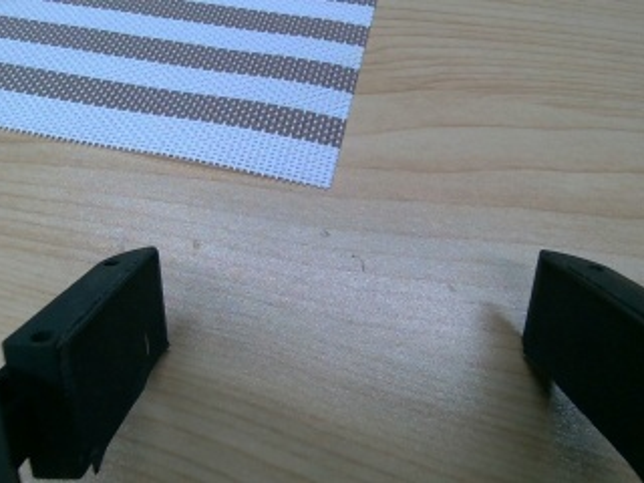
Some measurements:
farther of the spot at pixel 79,47 and the spot at pixel 401,272:
The spot at pixel 79,47
farther of the spot at pixel 264,260 and the spot at pixel 99,335:
The spot at pixel 264,260
farther of the spot at pixel 459,216 and the spot at pixel 620,314:
The spot at pixel 459,216
direct distance the spot at pixel 79,47–the spot at pixel 459,216:
13.7 cm
the spot at pixel 620,314 to the spot at pixel 471,240 dist:
5.2 cm
distance camera to the spot at pixel 471,240:
11.6 cm
true distance the spot at pixel 264,260 to the spot at pixel 401,272:
3.5 cm
